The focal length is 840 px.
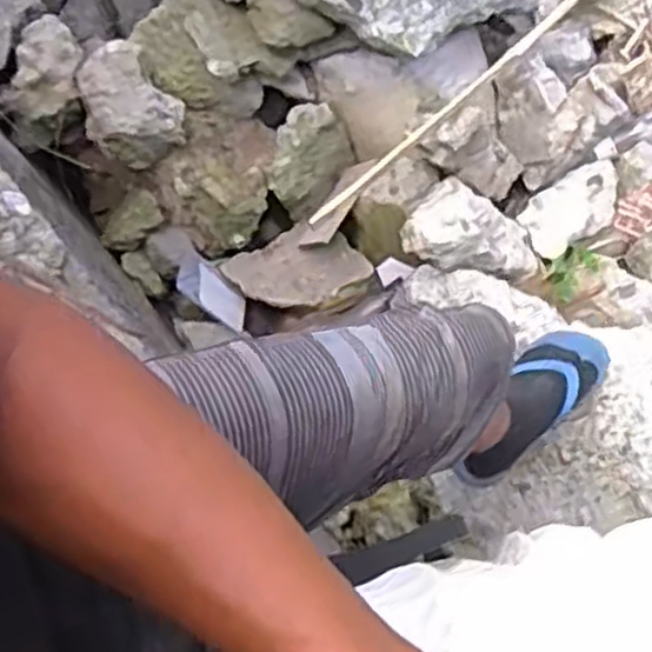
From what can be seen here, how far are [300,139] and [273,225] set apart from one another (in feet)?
0.735

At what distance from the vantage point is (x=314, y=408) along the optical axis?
576 millimetres

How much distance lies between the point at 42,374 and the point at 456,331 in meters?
0.360

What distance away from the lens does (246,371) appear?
0.572 metres

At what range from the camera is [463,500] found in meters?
1.190

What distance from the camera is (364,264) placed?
1392 mm

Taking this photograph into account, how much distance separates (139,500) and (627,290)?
1201mm

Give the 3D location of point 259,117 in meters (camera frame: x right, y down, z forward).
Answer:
(-0.101, -0.336, 1.393)

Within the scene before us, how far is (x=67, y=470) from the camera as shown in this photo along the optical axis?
320mm

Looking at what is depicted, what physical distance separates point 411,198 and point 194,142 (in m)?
0.343

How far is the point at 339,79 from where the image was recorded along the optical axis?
1.312 meters

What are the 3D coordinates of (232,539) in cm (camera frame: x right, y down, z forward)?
(-3.4, 8.1, 32.6)

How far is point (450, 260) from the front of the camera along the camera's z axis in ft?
4.120

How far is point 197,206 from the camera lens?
54.23 inches

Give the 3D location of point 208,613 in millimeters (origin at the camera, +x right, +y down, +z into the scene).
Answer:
(-42, 108, 322)

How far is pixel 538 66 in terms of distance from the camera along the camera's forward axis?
52.68 inches
